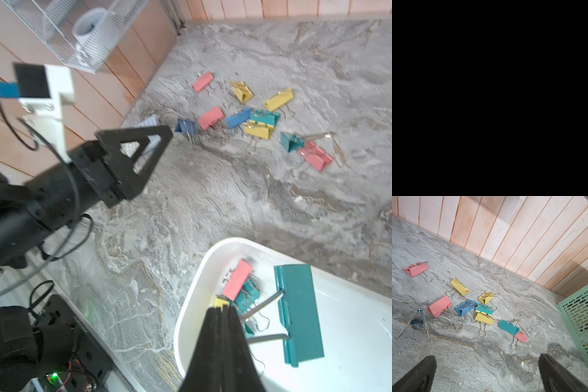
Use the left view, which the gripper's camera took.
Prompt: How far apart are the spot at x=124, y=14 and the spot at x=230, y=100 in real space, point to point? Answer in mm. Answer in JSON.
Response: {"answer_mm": 299}

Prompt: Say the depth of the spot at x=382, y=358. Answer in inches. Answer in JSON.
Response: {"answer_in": 8.7}

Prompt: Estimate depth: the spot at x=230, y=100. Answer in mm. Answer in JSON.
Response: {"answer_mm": 473}

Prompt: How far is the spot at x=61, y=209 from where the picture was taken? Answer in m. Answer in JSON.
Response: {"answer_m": 0.239}

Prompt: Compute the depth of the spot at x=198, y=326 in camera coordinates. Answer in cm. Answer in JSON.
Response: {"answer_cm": 28.5}

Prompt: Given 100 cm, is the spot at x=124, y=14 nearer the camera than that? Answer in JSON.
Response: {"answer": true}

